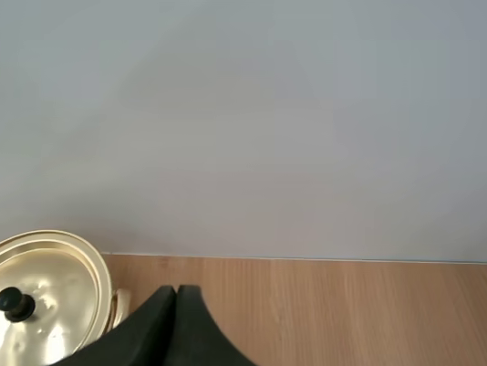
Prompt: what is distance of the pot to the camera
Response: 34.0 centimeters

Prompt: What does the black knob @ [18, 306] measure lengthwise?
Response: 3.4 centimeters

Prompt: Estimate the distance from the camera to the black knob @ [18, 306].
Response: 31.2 centimeters

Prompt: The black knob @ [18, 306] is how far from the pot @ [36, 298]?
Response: 2.8 centimeters

